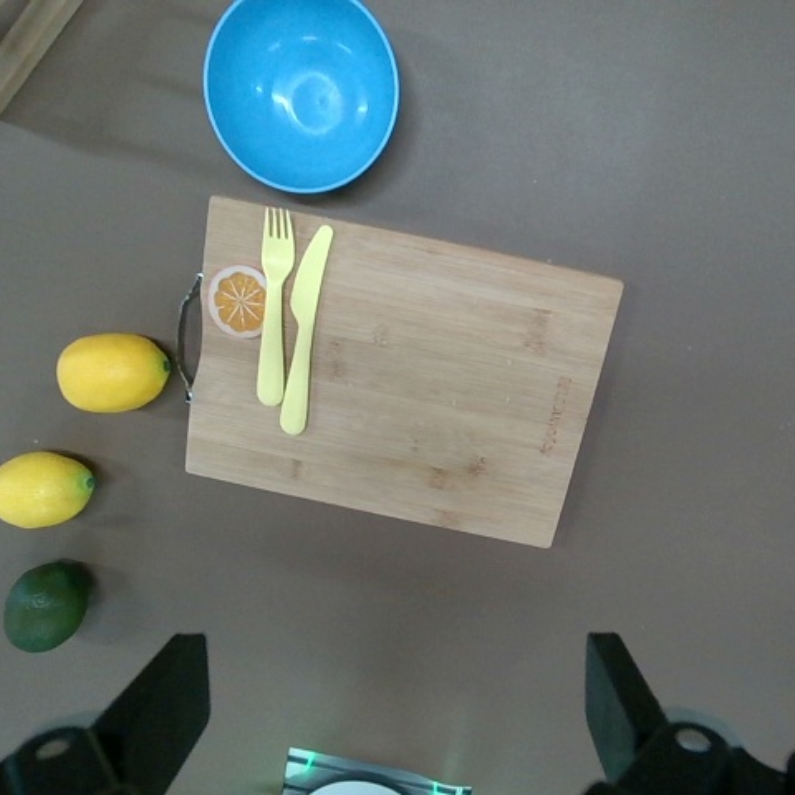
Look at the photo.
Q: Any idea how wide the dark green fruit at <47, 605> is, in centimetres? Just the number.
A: 6.6
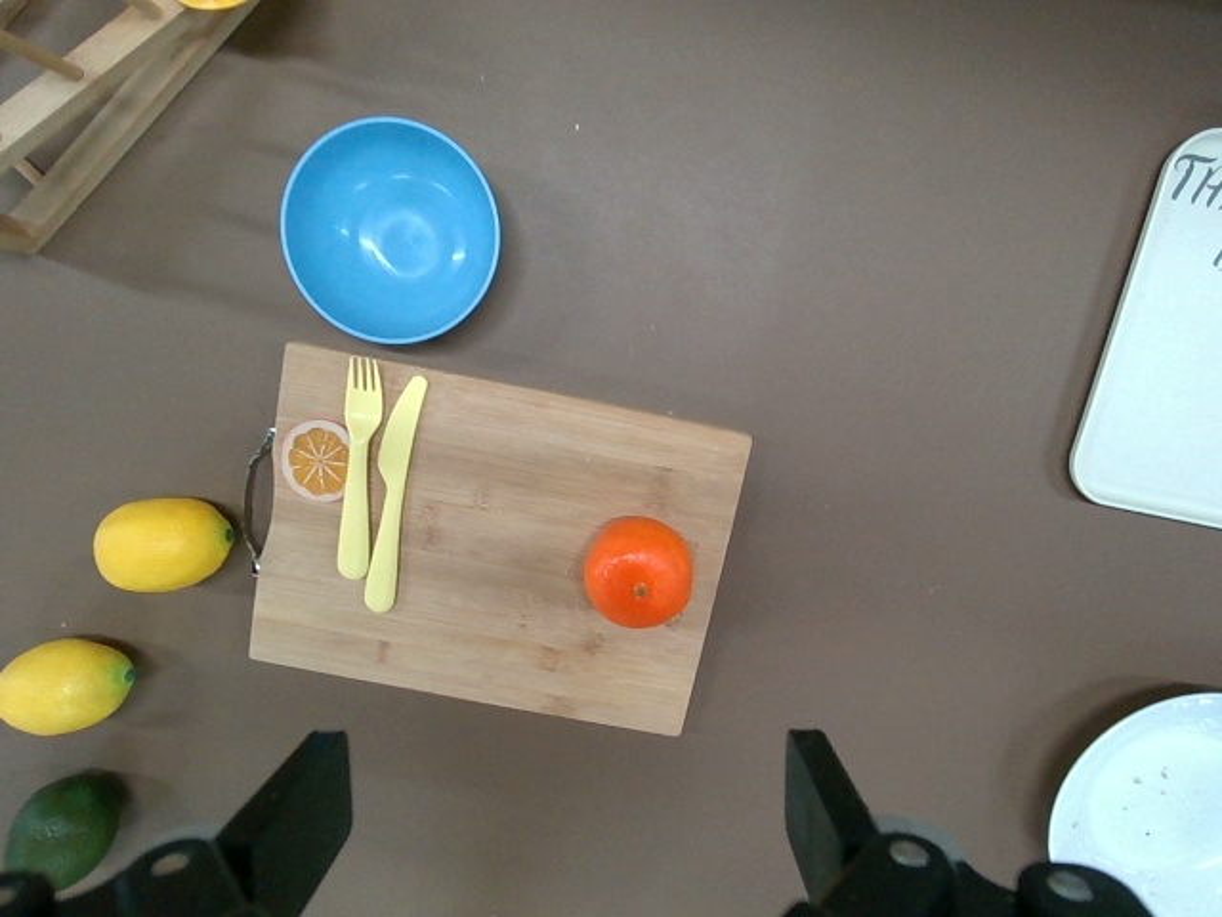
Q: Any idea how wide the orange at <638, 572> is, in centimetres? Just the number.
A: 7.4
